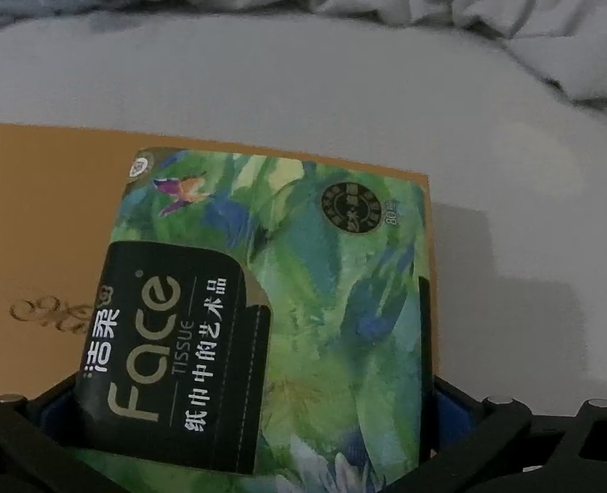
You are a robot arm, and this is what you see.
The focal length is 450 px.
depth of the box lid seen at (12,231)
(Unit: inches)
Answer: 8.4 in
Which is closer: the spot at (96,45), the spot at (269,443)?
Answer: the spot at (269,443)
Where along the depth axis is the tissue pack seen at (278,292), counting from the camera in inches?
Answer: 4.4 in
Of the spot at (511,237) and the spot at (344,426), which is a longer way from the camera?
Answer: the spot at (511,237)
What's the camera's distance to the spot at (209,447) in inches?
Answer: 3.7 in
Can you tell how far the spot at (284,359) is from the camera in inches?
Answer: 4.1 in
